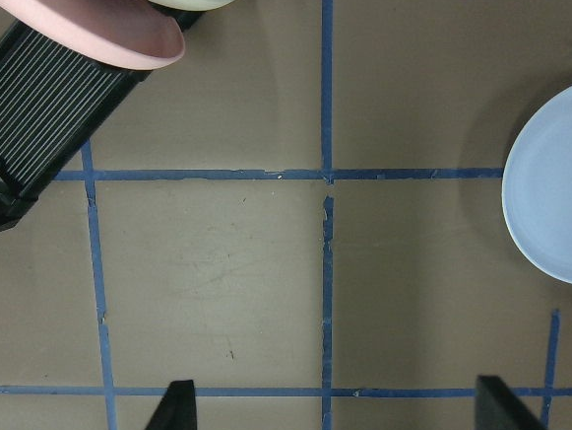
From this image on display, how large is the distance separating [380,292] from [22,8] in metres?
0.38

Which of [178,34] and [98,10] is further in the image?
[178,34]

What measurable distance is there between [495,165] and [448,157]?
48 mm

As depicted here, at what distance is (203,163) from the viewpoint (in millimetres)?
458

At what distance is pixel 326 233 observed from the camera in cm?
46.6

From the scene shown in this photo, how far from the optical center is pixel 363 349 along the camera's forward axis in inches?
19.20

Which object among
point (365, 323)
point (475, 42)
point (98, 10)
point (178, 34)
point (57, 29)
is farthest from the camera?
point (365, 323)

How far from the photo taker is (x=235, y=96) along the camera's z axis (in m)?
0.45

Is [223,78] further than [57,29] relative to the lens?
Yes

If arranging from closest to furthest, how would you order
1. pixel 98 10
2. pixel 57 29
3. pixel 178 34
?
pixel 57 29, pixel 98 10, pixel 178 34

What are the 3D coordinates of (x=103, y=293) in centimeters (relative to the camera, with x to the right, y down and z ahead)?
(-19.4, 8.3, 48.8)

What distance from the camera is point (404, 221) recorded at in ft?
1.51

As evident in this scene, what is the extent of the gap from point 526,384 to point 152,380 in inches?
16.15

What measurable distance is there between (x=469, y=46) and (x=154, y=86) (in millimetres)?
301

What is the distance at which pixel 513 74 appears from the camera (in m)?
0.43

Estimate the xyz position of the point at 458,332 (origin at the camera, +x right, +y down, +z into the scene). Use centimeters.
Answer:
(18.4, 12.5, 48.0)

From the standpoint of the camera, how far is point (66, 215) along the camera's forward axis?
1.551 ft

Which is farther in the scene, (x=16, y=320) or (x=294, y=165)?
(x=16, y=320)

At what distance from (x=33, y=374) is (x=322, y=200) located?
0.37 m

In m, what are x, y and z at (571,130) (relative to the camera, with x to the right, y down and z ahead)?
(0.274, -0.081, 0.433)

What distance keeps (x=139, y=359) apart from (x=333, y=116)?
332 millimetres

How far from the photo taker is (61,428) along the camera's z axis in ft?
1.71

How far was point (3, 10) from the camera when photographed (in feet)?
1.43
